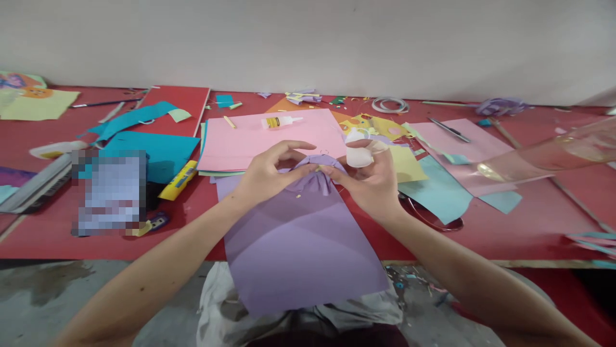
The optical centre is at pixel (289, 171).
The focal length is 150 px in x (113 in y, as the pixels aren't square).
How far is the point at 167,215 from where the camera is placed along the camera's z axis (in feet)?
0.82

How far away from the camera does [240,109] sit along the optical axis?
410 millimetres

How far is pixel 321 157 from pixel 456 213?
0.900ft

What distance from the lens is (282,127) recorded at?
1.203 feet

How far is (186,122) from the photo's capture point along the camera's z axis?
14.27 inches

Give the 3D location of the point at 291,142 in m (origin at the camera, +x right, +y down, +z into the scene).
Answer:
(0.003, -0.051, 0.198)

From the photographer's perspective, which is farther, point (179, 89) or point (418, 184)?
point (179, 89)

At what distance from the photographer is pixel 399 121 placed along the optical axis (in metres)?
0.41

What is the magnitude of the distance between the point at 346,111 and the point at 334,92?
0.316 feet

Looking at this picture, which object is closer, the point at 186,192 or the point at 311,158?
the point at 311,158

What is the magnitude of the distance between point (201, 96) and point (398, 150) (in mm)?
524

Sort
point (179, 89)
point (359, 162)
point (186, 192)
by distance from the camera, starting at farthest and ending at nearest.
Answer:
point (179, 89) → point (186, 192) → point (359, 162)

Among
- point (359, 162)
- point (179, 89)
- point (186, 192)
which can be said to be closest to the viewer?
point (359, 162)

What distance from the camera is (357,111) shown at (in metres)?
0.43

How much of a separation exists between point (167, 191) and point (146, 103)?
339 mm

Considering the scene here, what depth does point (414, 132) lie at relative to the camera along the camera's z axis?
382mm

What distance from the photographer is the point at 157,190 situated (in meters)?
0.26

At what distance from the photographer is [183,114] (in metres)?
0.37

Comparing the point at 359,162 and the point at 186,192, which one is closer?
the point at 359,162

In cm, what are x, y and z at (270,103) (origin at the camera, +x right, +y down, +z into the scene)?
(-5.3, -25.8, 42.8)

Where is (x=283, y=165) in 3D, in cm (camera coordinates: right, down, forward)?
(-0.9, -1.4, 25.0)

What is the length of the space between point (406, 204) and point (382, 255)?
0.384 feet

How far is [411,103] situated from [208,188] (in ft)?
2.09
